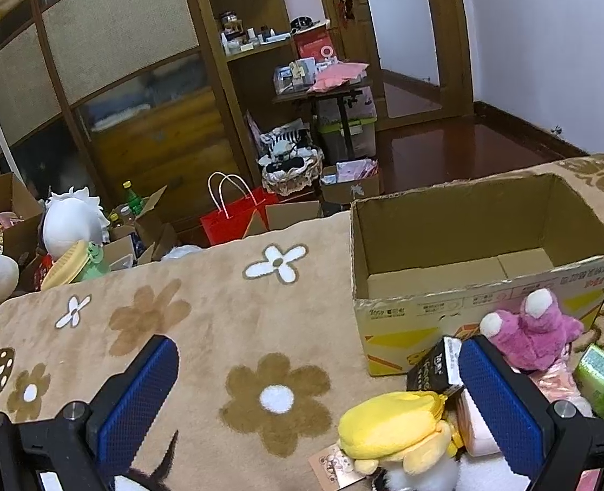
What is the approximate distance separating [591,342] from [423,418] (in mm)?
223

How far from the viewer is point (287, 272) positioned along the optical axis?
456mm

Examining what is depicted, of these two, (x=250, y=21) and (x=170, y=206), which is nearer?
(x=250, y=21)

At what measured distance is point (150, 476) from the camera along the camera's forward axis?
9.69 inches

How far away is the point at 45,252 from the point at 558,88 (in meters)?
2.290

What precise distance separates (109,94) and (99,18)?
0.363 m

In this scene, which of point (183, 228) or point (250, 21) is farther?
point (183, 228)

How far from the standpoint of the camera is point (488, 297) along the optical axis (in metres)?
0.214

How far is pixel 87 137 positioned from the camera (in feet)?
4.039

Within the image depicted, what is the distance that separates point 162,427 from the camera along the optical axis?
0.293 m

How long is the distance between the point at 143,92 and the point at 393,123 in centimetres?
150.1

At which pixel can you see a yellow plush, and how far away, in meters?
[393, 430], 0.176 meters

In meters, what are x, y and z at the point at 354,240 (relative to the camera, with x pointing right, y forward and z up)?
(0.046, 0.291, 0.004)

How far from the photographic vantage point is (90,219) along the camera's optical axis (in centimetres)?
89.0

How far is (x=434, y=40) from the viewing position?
5.506 feet

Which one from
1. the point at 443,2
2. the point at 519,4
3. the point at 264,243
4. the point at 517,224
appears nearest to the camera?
the point at 517,224

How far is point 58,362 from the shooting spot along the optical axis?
15.67 inches

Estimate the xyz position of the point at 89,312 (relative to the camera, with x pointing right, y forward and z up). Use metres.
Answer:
(-0.364, 0.478, -0.115)
